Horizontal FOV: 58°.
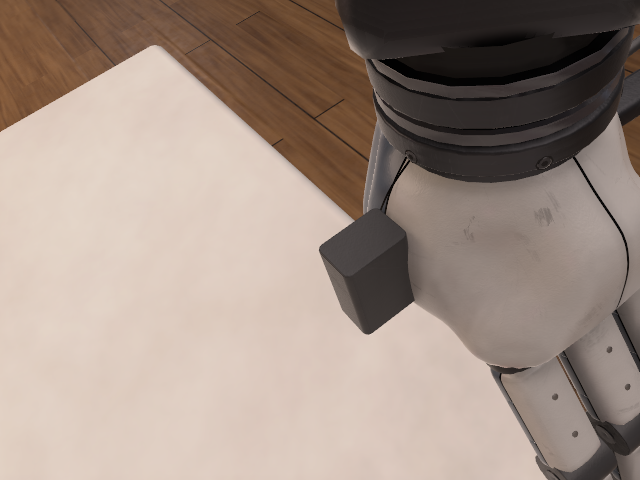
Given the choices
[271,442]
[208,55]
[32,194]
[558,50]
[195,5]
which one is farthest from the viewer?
[195,5]

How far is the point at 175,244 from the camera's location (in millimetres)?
780

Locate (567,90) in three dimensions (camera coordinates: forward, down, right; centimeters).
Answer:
(11.3, -3.0, 4.9)

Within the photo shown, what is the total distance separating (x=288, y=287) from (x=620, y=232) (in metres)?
0.565

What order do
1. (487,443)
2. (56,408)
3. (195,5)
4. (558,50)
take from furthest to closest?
1. (195,5)
2. (56,408)
3. (487,443)
4. (558,50)

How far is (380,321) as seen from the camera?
16.8cm

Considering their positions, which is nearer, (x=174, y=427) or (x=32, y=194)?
(x=174, y=427)

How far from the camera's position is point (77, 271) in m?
0.793

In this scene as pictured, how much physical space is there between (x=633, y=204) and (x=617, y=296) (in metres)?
0.026

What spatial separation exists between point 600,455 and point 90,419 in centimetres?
59.1

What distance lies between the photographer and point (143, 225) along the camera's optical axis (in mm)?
819

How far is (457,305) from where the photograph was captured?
0.157 m

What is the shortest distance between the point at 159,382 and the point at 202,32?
2.412m

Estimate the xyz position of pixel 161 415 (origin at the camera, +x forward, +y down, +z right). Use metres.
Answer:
(0.621, 0.191, -0.172)

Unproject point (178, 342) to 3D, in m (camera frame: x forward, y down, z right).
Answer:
(0.677, 0.121, -0.167)

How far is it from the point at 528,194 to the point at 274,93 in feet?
7.326

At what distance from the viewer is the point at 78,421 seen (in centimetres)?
64.2

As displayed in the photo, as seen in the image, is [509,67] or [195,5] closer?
[509,67]

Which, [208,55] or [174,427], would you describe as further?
[208,55]

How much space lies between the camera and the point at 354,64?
2.273m

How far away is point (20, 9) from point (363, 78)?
2458 millimetres

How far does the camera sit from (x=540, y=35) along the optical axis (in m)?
0.108

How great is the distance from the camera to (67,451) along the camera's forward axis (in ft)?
2.039
